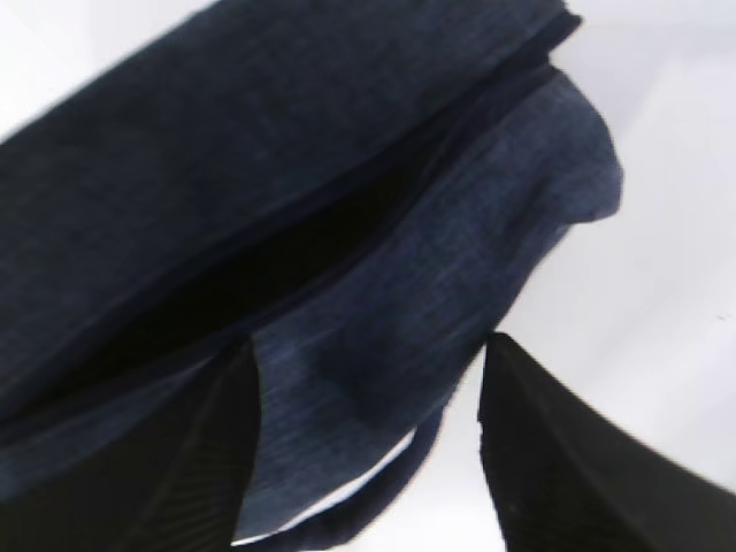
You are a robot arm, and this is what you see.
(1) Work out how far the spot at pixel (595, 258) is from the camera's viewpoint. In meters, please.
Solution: About 0.306 meters.
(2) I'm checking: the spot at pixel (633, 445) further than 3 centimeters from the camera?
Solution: Yep
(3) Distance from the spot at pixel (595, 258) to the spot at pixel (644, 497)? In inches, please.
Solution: 10.2 inches
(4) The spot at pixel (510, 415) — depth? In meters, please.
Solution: That's 0.097 meters.
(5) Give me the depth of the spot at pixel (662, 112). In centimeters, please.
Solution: Around 29.5 centimeters.
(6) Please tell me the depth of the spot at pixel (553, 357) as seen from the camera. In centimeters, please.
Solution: Depth: 31.2 centimeters.
